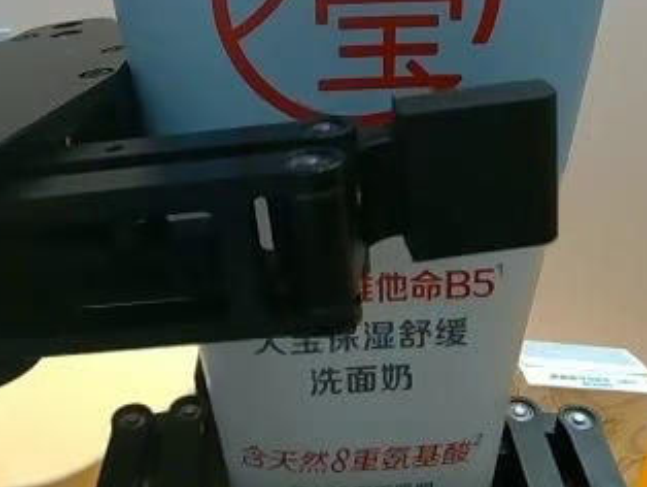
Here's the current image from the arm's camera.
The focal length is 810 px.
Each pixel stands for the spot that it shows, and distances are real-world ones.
Q: How far is point x=128, y=219 away from point x=580, y=197?
A: 40.2 centimeters
Q: Say the depth of point x=594, y=424.
A: 15.1 centimeters
Q: Relative to the camera, is point x=355, y=374 farther off than point x=202, y=417?
A: No
Q: what depth is point x=501, y=159 at
A: 8.7 centimeters
Q: How far into the scene is point x=580, y=197, counting from the camera?
A: 45.5 centimeters
Q: How far away from the viewer does point x=128, y=219 sit?
A: 8.9 centimeters
Q: What's the depth of point x=390, y=261 in this frame?
A: 10.7 centimeters
